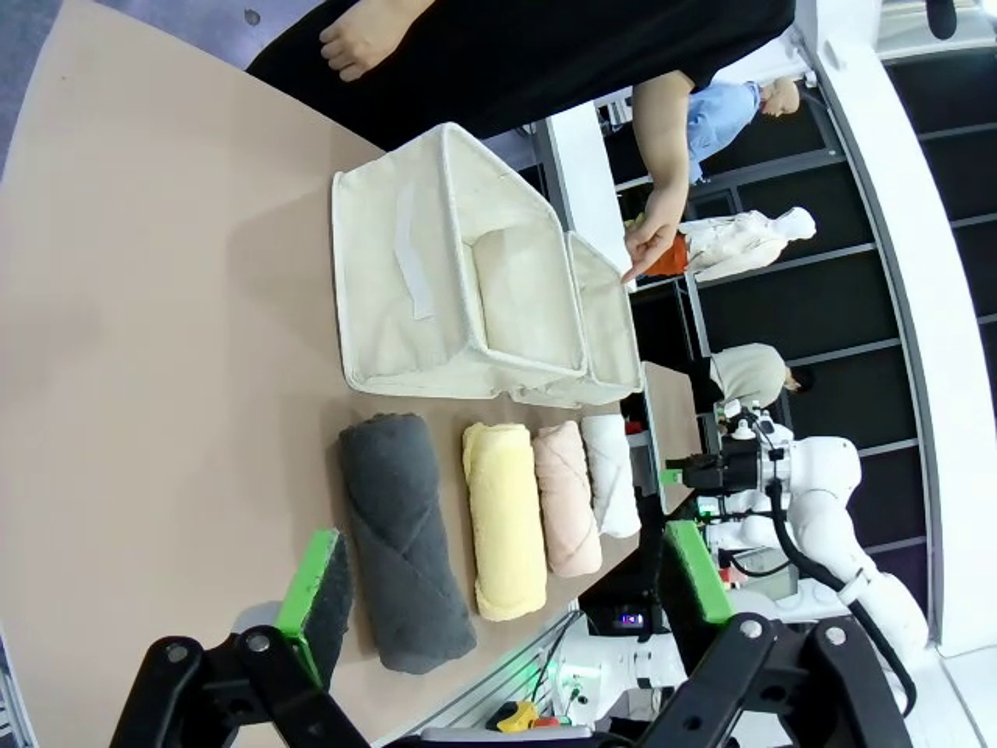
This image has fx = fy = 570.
### Give the true size of the yellow towel @ (510, 588) along its longest axis. (Unit: meters) Return JSON.
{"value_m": 0.207}

### gripper aperture needed for the yellow towel @ (510, 588) (meters)? Return JSON.
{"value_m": 0.075}

### In this image, is the dark grey towel @ (416, 606) narrower than 0.1 meters? Return JSON.
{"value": true}

### Could you check which is nearer to the camera, the yellow towel @ (510, 588) or the dark grey towel @ (416, 606)? Return JSON.
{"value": "dark grey towel"}

